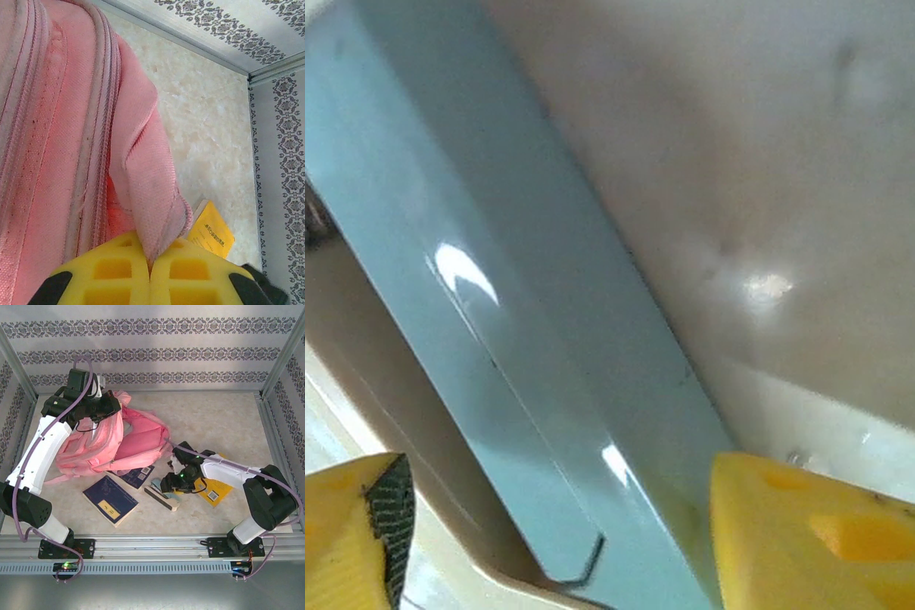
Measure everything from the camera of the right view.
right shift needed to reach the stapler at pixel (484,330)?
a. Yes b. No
b. No
